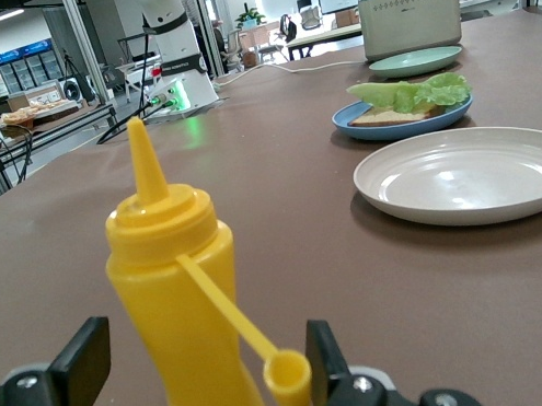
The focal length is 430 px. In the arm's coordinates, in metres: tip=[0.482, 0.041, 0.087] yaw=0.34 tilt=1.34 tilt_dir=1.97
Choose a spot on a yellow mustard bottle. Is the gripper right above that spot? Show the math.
Yellow mustard bottle: at (165, 222)
Spot straight below the gripper: (210, 335)
Gap right in the image ~ 0.003 m
Gap up in the image ~ -0.010 m, after correcting for the viewing angle (in raw pixels, the point is above the landing spot)
Image right, in the arm's axes = (cos(yaw), sin(yaw)) = (cos(0.34), sin(0.34)) = (0.943, 0.333)
Image up, in the arm's axes = (-sin(yaw), cos(yaw)) = (-0.333, 0.943)
Move = gap right * image right + gap up * image up = 0.003 * (0.943, 0.333) + (-0.010) * (-0.333, 0.943) = (0.006, -0.008) m
Target = tip + move = (0.482, 0.041) + (0.006, -0.008) = (0.488, 0.033) m
Length of the move = sqrt(0.006**2 + (-0.008)**2) = 0.010 m
Lined up (within 0.02 m)? 0.010 < 0.02, so yes
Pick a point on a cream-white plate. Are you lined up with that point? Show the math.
Cream-white plate: at (460, 176)
Spot straight below the gripper: (210, 335)
Gap right in the image ~ 0.221 m
Gap up in the image ~ 0.258 m
Image right, in the arm's axes = (cos(yaw), sin(yaw)) = (cos(0.34), sin(0.34)) = (0.943, 0.333)
Image up, in the arm's axes = (-sin(yaw), cos(yaw)) = (-0.333, 0.943)
Move = gap right * image right + gap up * image up = 0.221 * (0.943, 0.333) + 0.258 * (-0.333, 0.943) = (0.122, 0.317) m
Target = tip + move = (0.482, 0.041) + (0.122, 0.317) = (0.604, 0.358) m
Length of the move = sqrt(0.122**2 + 0.317**2) = 0.340 m
Lined up (within 0.02 m)? 0.340 >= 0.02, so no
